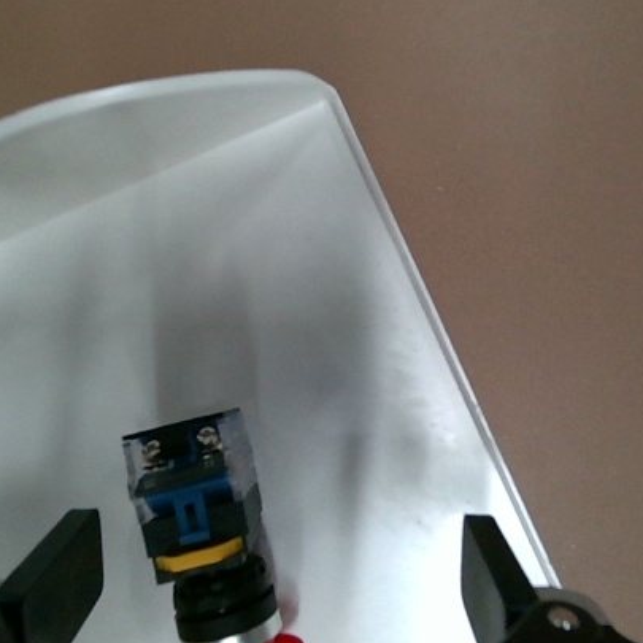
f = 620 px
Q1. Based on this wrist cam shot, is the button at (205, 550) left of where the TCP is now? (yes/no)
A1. yes

